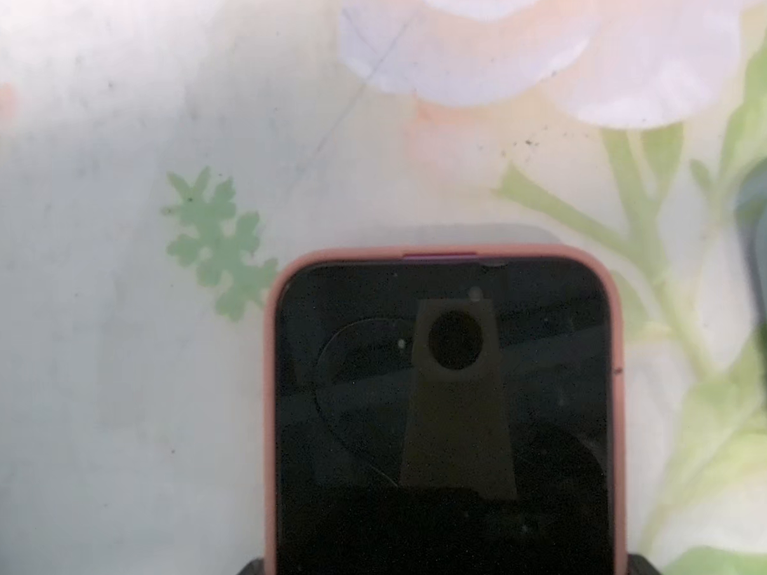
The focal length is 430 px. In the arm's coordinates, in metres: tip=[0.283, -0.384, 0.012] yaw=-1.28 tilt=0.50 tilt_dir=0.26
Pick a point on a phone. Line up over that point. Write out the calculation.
Phone: at (448, 558)
Where the gripper would land: (445, 564)
Error right in the image ≈ 0.001 m
Error up in the image ≈ 0.006 m
Image right, in the arm's axes = (cos(yaw), sin(yaw)) = (cos(-1.28), sin(-1.28)) = (0.287, -0.958)
Image up, in the arm's axes = (-sin(yaw), cos(yaw)) = (0.958, 0.287)
Move = error right · image right + error up · image up = 0.001 · (0.287, -0.958) + 0.006 · (0.958, 0.287) = (0.006, 0.001) m
Goal = tip + move = (0.283, -0.384) + (0.006, 0.001) = (0.289, -0.383) m
Distance to move = √(0.006² + 0.001²) = 0.006 m
Lined up before the move (within 0.02 m)? 0.006 < 0.02, so yes
